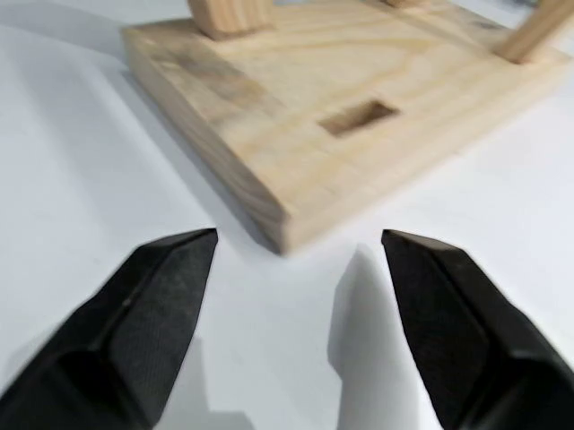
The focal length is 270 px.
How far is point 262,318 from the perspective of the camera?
0.098 m

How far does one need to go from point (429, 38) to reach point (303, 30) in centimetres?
8.7

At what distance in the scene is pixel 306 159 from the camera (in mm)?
105

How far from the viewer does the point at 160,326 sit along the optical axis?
6.4 cm

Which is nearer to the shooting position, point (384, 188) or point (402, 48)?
point (384, 188)

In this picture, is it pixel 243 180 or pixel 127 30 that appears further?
pixel 127 30

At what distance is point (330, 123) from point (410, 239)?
0.068 meters

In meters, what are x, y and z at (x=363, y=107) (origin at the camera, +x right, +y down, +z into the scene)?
(0.035, -0.058, 0.132)

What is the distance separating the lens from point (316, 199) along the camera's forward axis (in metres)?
0.095

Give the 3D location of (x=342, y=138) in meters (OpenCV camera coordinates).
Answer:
(0.022, -0.038, 0.114)

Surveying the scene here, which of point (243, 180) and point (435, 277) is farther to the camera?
point (243, 180)

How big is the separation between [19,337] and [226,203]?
0.278 ft

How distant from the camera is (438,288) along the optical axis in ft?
0.210

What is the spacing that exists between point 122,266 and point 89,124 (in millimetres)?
131

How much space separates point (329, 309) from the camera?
10.1cm

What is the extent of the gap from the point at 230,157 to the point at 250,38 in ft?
0.330

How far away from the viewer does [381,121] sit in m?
0.123

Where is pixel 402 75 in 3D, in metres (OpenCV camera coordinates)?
(0.061, -0.084, 0.150)

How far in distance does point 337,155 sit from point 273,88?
0.177 feet

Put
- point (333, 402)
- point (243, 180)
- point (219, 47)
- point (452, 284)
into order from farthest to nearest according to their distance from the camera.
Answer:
point (219, 47), point (243, 180), point (333, 402), point (452, 284)

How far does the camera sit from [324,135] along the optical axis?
0.114 m

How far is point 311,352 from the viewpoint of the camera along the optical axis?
9.2cm

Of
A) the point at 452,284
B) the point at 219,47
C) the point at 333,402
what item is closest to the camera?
the point at 452,284
